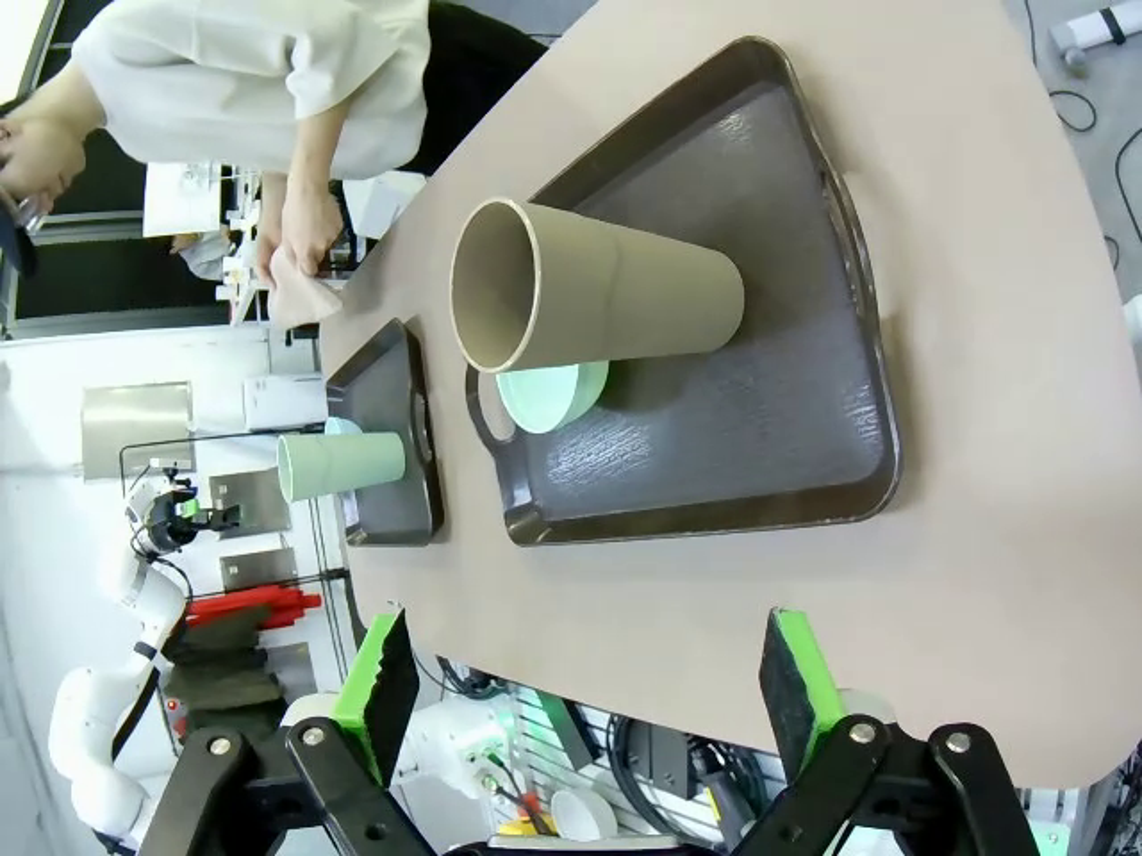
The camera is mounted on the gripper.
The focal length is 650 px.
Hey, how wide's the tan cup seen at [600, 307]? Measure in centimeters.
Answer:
roughly 7.0cm
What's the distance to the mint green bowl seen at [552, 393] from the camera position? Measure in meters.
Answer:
Approximately 0.462m.
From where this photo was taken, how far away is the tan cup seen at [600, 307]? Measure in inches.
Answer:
Roughly 11.8in from the viewpoint.
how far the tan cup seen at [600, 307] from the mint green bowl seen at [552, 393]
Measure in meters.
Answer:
0.167m
